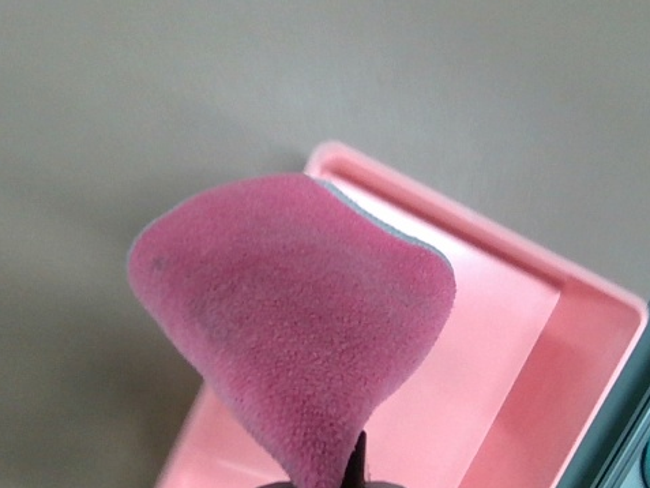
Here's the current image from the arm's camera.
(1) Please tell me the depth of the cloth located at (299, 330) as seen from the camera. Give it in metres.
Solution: 0.154 metres or so.
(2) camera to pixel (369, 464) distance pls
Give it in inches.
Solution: 17.1 inches from the camera.
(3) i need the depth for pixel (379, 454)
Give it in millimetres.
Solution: 432 millimetres from the camera.
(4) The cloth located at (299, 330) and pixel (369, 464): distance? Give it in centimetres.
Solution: My estimate is 32.5 centimetres.
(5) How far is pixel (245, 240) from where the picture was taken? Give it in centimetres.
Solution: It's roughly 18.6 centimetres from the lens.
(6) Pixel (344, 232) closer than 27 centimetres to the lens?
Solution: Yes.
